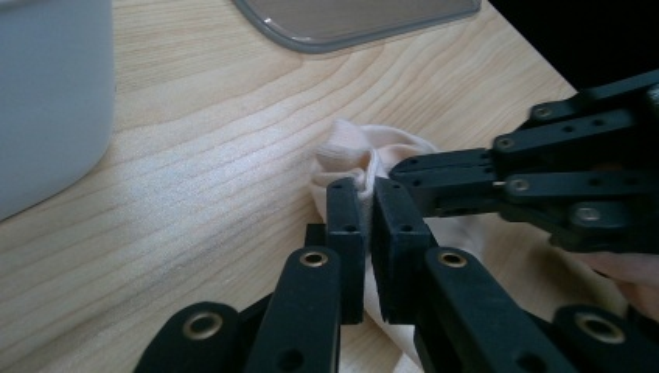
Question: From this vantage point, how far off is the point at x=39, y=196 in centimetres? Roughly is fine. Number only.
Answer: 10

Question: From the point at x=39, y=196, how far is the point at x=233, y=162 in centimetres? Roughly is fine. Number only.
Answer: 7

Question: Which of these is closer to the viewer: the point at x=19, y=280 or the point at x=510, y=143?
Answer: point at x=19, y=280

